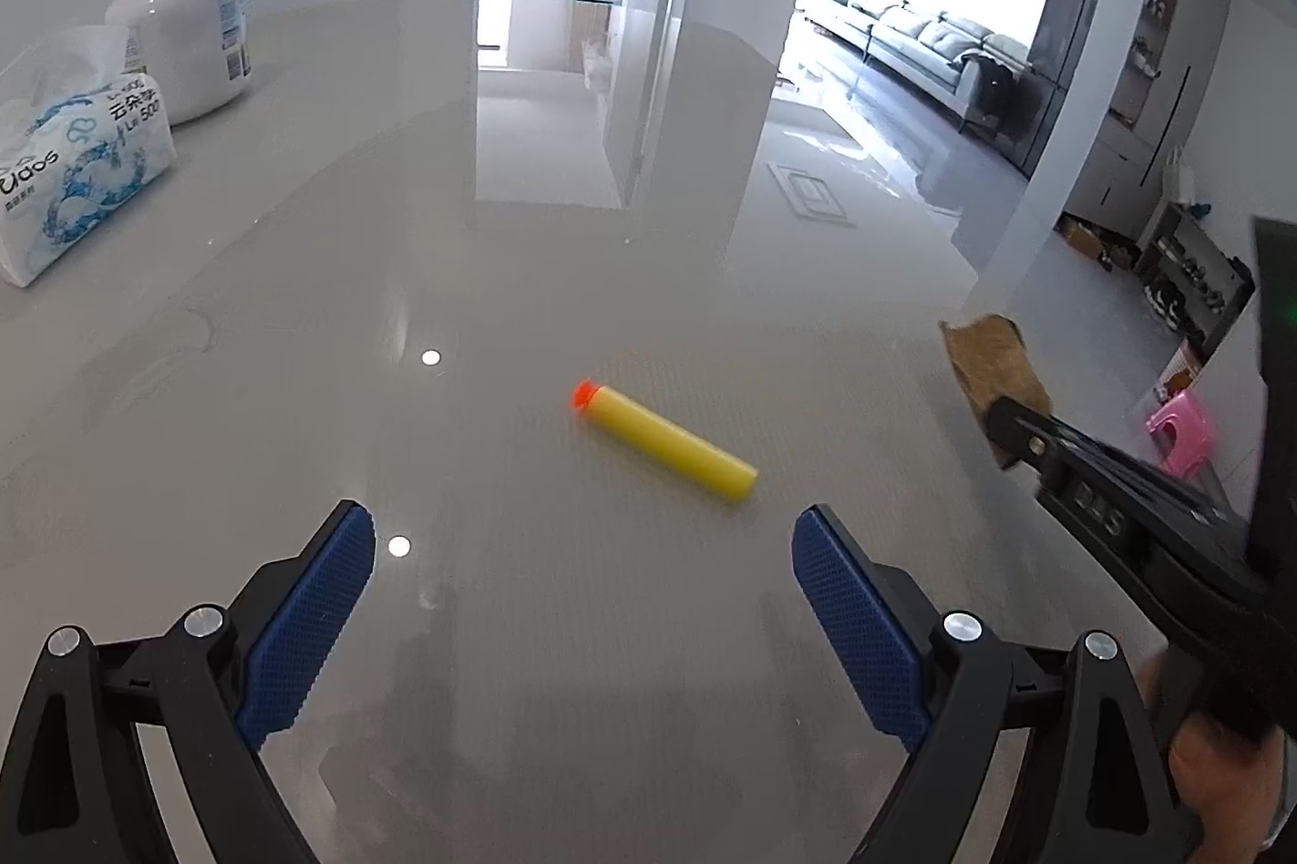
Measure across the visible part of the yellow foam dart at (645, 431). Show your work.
Actual span ~ 7.2 cm
Edges: (573, 392), (752, 491)
Span in the image = sqrt((752 - 573)**2 + (491 - 392)**2) = 205 px
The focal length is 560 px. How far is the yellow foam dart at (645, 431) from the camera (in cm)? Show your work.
Distance from the camera = focal length * actual span / span in the image = 560 * 7.2 / 205 = 19.7 cm
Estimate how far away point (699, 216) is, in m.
0.318
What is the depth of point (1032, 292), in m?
1.847
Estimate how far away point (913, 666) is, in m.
0.061
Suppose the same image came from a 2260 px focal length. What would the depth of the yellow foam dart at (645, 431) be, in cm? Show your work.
Distance from the camera = focal length * actual span / span in the image = 2260 * 7.2 / 205 = 79.4 cm
